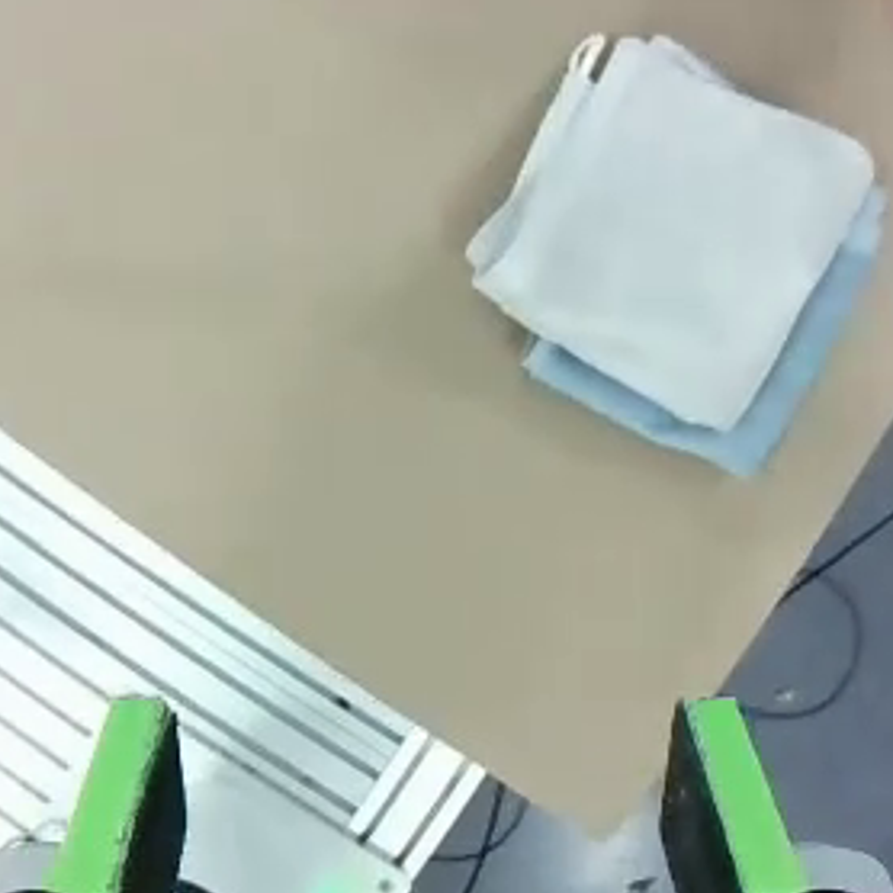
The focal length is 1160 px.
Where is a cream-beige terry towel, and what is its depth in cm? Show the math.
Pixel: (682, 226)
Opposite edges: (530, 149), (806, 301)
Size in pixels = sqrt((806 - 530)^2 + (301 - 149)^2) = 315 px
True size ≈ 17.7 cm
Depth = focal length * true size / size in pixels = 1160 * 17.7 / 315 = 65.2 cm
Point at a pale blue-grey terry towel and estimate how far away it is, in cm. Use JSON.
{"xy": [788, 374], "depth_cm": 62.6}
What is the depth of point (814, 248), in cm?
62.9
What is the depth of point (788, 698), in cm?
153.7
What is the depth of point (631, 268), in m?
0.635
